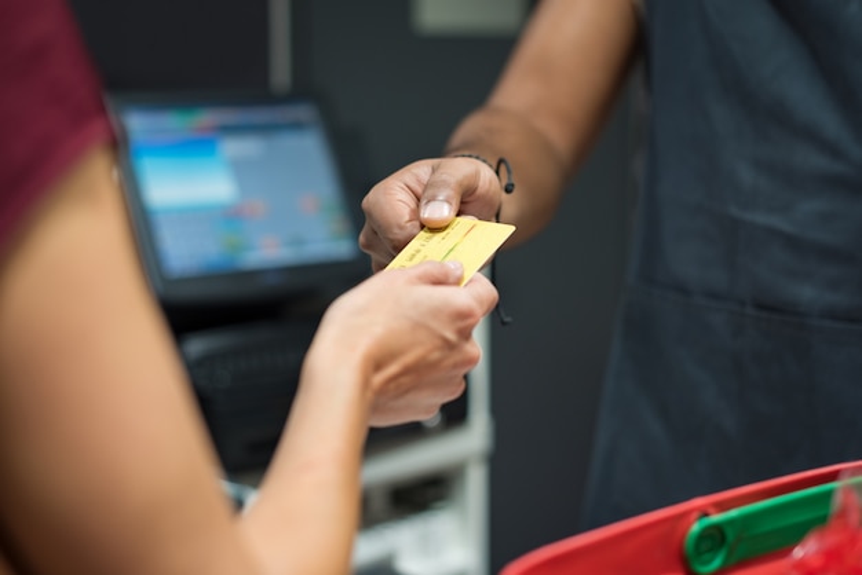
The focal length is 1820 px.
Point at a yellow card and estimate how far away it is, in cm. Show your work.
Position in the image: (456, 245)
Edge pixels: (386, 267), (514, 230)
Apparent size = √((514 - 386)² + (267 - 230)²) = 133 px
Real size ≈ 8.5 cm
Distance from the camera = focal length × real size / apparent size = 1820 × 8.5 / 133 = 116.3 cm
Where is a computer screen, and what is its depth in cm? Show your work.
Position in the image: (236, 194)
Edge pixels: (109, 106), (357, 266)
Apparent size = √((357 - 109)² + (266 - 106)²) = 295 px
Real size ≈ 35.2 cm
Distance from the camera = focal length × real size / apparent size = 1820 × 35.2 / 295 = 217.2 cm
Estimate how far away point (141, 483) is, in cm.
92.1
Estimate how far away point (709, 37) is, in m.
1.423
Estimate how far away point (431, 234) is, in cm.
119.0
